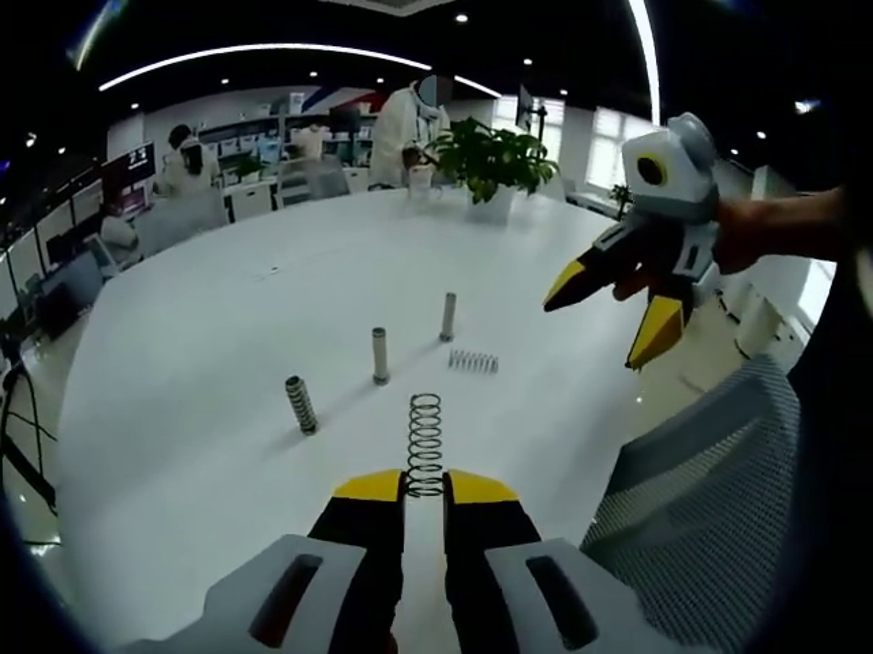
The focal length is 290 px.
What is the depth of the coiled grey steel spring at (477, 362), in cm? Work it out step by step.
Actual span ≈ 5.5 cm
Edge pixels: (448, 358), (498, 366)
Apparent span = √((498 - 448)² + (366 - 358)²) = 51 px
Depth = focal length · actual span / apparent span = 290 · 5.5 / 51 = 31.3 cm
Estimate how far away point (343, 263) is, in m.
0.50
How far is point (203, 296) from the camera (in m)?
0.39
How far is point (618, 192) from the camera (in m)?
2.88
